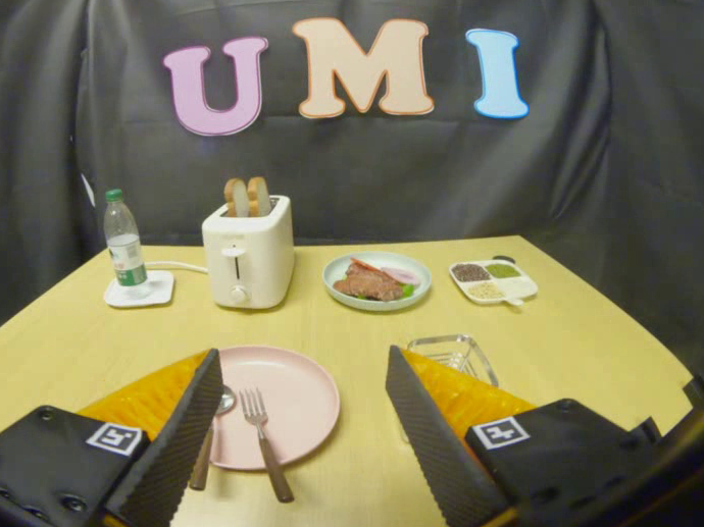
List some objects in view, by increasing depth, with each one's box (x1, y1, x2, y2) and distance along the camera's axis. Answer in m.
- fork: [242, 388, 294, 503], 0.317 m
- pink plate: [210, 346, 340, 470], 0.342 m
- white toaster: [202, 195, 295, 309], 0.504 m
- plastic bottle: [103, 189, 150, 299], 0.522 m
- cooked steak: [334, 261, 402, 302], 0.567 m
- bread slice: [224, 177, 250, 217], 0.575 m
- bread slice: [247, 176, 272, 217], 0.576 m
- white coaster: [103, 270, 174, 308], 0.616 m
- light blue plate: [322, 251, 432, 312], 0.651 m
- colorful decorative letter: [465, 29, 529, 119], 0.754 m
- colorful decorative letter: [292, 17, 434, 118], 0.761 m
- colorful decorative letter: [163, 37, 268, 136], 0.782 m

